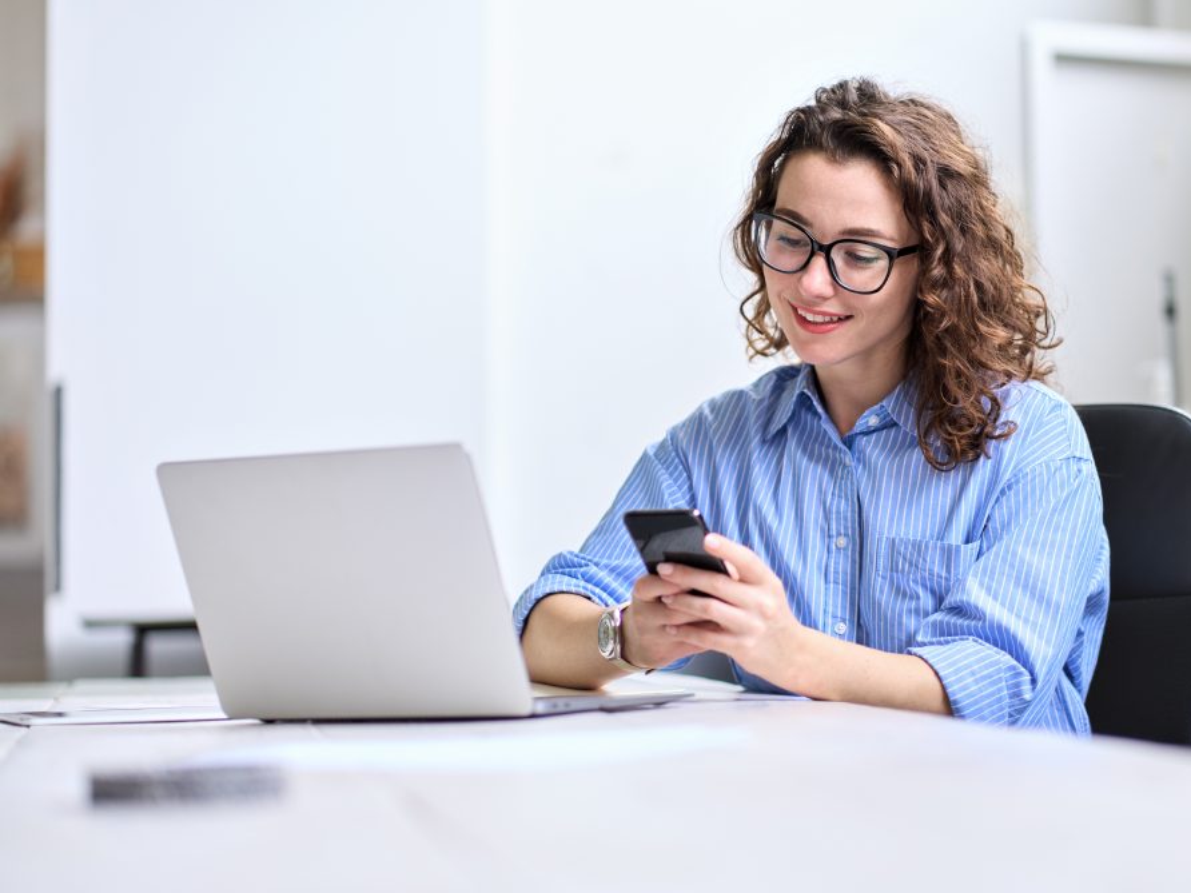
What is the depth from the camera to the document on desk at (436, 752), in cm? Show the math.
Edge pixels: (200, 763), (740, 742)
True size parallel to the image plane ≈ 33.1 cm
Apparent size = √((740 - 200)² + (763 - 742)²) = 540 px
Focal length ≈ 1470 px
Distance from the camera = focal length · true size / apparent size = 1470 · 33.1 / 540 = 90.1 cm
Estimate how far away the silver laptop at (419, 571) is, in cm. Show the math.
Edge pixels: (157, 471), (685, 694)
True size parallel to the image plane ≈ 42.6 cm
Apparent size = √((685 - 157)² + (694 - 471)²) = 573 px
Distance from the camera = focal length · true size / apparent size = 1470 · 42.6 / 573 = 109.3 cm
